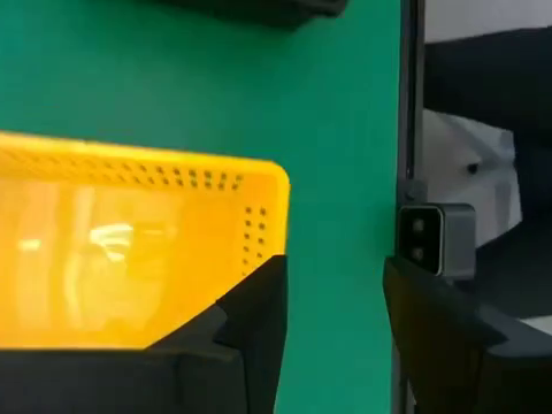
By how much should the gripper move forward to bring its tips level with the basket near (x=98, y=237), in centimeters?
8.2
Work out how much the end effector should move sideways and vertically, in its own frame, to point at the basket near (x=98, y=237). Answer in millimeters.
118 left, 25 down
